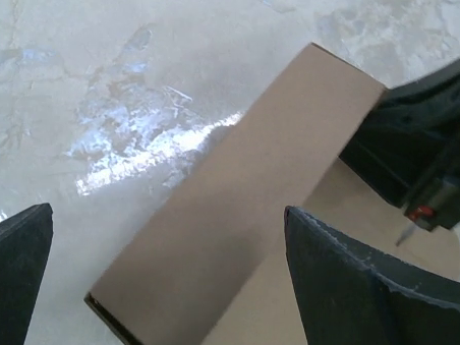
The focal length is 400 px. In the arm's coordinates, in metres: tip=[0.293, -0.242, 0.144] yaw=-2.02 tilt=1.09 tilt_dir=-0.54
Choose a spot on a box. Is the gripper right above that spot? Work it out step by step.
Box: pixel (196, 298)
Where the gripper would land: (157, 220)
Error right in the image ≈ 0.016 m
Error up in the image ≈ -0.032 m
Image right, in the arm's axes = (cos(yaw), sin(yaw)) = (cos(-2.02), sin(-2.02)) = (-0.434, -0.901)
Image up, in the arm's axes = (-sin(yaw), cos(yaw)) = (0.901, -0.434)
Move = error right * image right + error up * image up = 0.016 * (-0.434, -0.901) + (-0.032) * (0.901, -0.434) = (-0.036, -0.001) m
Goal = tip + move = (0.293, -0.242) + (-0.036, -0.001) = (0.257, -0.243) m
Length of the move = sqrt((-0.036)^2 + (-0.001)^2) = 0.036 m
Lined up (within 0.02 m)? 0.036 >= 0.02, so no
